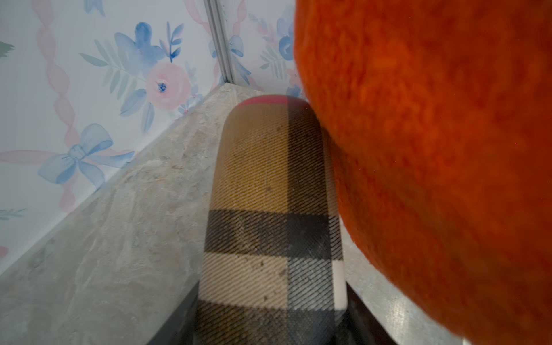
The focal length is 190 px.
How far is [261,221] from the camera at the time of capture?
0.253ft

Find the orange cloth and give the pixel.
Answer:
[432, 149]

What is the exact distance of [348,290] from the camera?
0.085 metres

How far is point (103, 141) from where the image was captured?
0.458 metres

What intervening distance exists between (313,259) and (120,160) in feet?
1.961

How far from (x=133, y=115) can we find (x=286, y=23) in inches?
18.73

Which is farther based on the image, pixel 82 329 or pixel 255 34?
pixel 255 34

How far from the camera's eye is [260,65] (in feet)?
2.206

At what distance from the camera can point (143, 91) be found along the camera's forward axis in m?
0.505

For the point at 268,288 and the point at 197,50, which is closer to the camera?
the point at 268,288

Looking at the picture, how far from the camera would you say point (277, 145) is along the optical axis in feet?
0.292

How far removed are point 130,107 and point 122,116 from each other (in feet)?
0.096

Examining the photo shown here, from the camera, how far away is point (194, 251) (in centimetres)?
36.0

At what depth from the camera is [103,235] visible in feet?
1.268

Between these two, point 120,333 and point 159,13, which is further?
point 159,13

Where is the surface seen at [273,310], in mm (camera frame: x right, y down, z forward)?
(1, 44, 68)

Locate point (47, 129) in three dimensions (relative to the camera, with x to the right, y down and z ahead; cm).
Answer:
(-42.9, -8.3, 37.0)

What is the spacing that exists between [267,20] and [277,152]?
629 mm
